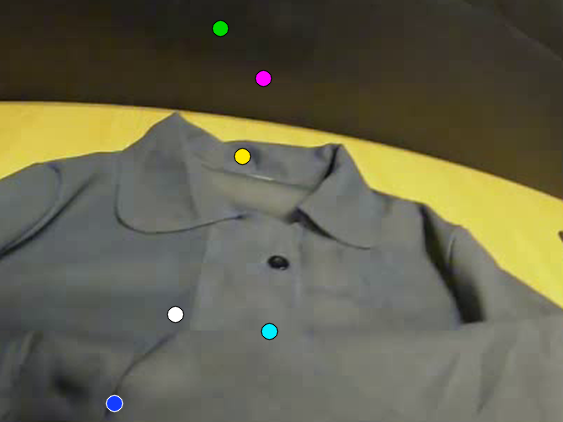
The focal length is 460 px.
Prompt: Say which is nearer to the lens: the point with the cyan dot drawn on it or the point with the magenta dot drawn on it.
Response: The point with the cyan dot drawn on it.

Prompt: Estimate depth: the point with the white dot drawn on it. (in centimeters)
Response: 23.8cm.

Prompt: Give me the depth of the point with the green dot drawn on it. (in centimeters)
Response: 44.2cm.

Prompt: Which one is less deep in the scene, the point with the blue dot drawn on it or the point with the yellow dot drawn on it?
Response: The point with the blue dot drawn on it.

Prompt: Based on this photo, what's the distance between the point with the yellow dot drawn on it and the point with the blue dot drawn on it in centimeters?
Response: 29.8cm.

